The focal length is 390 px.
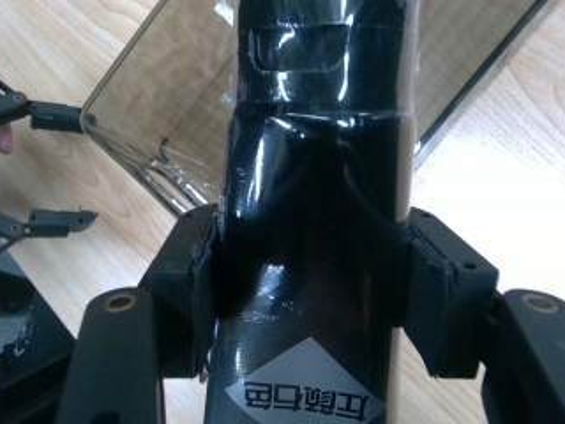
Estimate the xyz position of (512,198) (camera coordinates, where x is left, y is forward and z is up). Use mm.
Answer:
(-129, 218, 7)

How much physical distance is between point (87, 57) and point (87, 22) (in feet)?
0.10

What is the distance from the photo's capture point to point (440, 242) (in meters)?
0.08

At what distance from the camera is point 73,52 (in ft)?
1.02

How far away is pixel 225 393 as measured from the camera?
0.08 meters

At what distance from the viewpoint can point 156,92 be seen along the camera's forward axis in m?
0.24

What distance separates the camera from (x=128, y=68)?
0.21 m

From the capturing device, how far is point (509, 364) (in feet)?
0.22

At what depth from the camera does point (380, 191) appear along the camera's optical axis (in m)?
0.08

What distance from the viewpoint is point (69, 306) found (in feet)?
0.96

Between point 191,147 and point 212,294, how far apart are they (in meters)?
0.21

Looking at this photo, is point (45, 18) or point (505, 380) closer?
point (505, 380)

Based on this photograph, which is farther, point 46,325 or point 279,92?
point 46,325

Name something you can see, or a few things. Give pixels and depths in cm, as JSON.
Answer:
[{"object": "black bottle", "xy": [313, 177], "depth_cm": 7.4}]

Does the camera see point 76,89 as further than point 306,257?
Yes

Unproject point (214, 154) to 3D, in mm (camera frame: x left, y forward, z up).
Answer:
(47, 267, 40)

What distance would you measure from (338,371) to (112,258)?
249 millimetres
